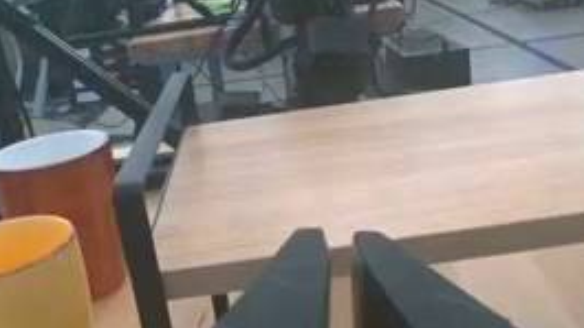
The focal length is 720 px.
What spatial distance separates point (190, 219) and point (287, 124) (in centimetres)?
13.1

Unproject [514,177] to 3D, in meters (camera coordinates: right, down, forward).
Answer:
(0.089, 0.005, 0.291)

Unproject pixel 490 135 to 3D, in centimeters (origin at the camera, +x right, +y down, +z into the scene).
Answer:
(9.3, -1.4, 33.9)

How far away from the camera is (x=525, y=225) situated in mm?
254

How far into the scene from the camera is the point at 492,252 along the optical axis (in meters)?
0.255

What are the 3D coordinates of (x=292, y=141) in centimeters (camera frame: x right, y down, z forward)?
(0.0, -1.2, 37.5)

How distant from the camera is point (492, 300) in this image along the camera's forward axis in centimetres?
47.4

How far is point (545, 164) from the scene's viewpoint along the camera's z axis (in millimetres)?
300

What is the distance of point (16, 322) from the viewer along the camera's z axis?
1.249 feet

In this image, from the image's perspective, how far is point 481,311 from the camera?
0.264ft

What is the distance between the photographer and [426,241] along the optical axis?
0.254 meters

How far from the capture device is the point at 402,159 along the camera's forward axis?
32.7 cm

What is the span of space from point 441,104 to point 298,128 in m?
0.082

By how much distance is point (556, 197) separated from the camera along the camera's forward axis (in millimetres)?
269
